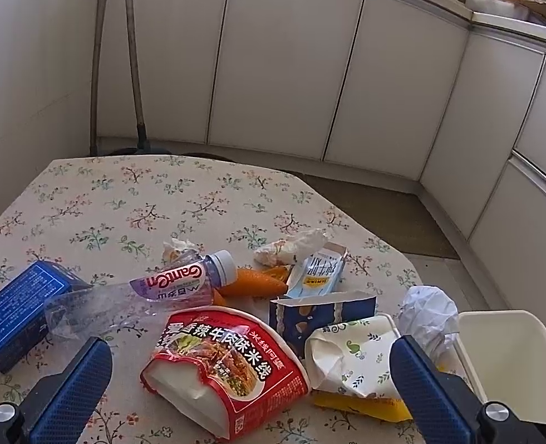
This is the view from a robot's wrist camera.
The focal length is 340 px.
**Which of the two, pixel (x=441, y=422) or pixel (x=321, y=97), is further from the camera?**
Pixel (x=321, y=97)

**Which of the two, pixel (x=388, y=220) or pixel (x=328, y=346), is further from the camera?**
Pixel (x=388, y=220)

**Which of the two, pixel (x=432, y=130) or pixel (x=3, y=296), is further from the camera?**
Pixel (x=432, y=130)

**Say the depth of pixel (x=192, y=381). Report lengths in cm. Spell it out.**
Twenty-two centimetres

